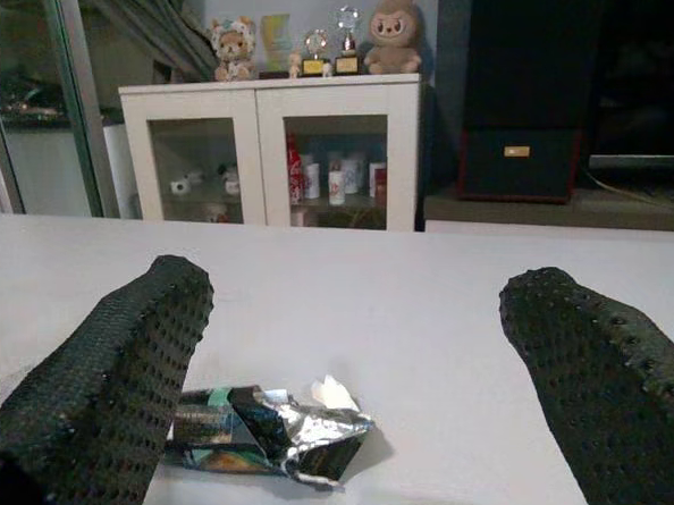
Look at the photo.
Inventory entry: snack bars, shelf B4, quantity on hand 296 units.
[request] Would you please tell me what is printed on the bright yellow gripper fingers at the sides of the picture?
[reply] The gripper fingers are black, not yellow.
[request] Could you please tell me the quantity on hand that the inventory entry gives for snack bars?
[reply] The inventory entry lists 296 units on hand.
[request] Is the surface at [70, 372] nearer the camera than the surface at [432, 31], or is it the reverse? Use a full sentence.
[reply] Of the two, the surface at [70, 372] and the surface at [432, 31], the one nearest the camera is the surface at [70, 372].
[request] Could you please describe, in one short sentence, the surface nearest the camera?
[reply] It is a plain, smooth white surface, like a tabletop.
[request] Order the surface at [158, 276] and the surface at [451, 14] by distance to the camera: which is closest? Use a full sentence.
[reply] Of the surface at [158, 276] and the surface at [451, 14], nearest the camera position is the surface at [158, 276].
[request] Could you check which is nearer to the camera, the surface at [419, 151] or the foil wrapper at [266, 430]? Use a full sentence.
[reply] In the comparison between the surface at [419, 151] and the foil wrapper at [266, 430], the closer to the camera is the foil wrapper at [266, 430].
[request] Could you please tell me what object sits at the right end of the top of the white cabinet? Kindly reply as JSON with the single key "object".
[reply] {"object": "brown plush toy"}
